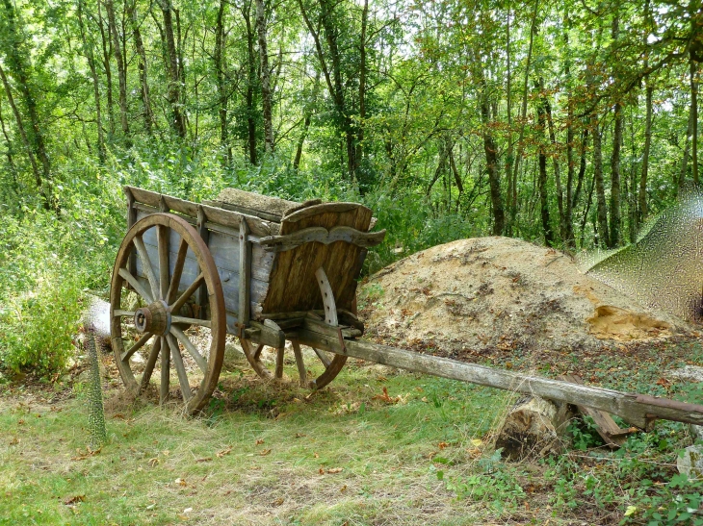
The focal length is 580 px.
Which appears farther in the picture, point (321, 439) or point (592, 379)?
point (592, 379)

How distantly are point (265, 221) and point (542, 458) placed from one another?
2.42 m

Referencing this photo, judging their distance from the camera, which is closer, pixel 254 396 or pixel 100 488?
pixel 100 488

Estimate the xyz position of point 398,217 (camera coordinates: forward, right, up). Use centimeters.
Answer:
(934, 75, 73)

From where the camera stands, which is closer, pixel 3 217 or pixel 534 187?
pixel 3 217

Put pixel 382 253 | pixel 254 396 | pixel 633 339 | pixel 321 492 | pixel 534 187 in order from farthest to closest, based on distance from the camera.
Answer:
pixel 534 187 > pixel 382 253 > pixel 633 339 > pixel 254 396 > pixel 321 492

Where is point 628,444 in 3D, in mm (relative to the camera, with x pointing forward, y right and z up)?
(3348, 1596, -1049)

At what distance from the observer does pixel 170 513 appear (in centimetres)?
315

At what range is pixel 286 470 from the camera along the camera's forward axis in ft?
11.8

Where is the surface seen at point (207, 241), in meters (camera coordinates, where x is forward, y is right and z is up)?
(4.76, -1.18, 0.17)

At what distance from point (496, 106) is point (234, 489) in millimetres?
13558

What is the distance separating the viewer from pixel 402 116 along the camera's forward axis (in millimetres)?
11711

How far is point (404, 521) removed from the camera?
2.85 metres

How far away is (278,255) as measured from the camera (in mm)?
4285

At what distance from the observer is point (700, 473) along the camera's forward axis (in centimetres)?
276

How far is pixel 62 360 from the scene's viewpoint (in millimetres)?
6066

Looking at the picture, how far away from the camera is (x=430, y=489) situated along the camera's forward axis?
125 inches

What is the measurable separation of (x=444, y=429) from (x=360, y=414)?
2.67 feet

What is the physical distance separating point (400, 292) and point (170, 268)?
3716mm

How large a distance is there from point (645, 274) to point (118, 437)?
12.4 ft

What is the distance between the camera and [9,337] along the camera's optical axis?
5.83 meters

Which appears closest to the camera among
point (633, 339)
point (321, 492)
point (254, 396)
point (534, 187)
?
point (321, 492)

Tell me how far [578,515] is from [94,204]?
7.05 metres
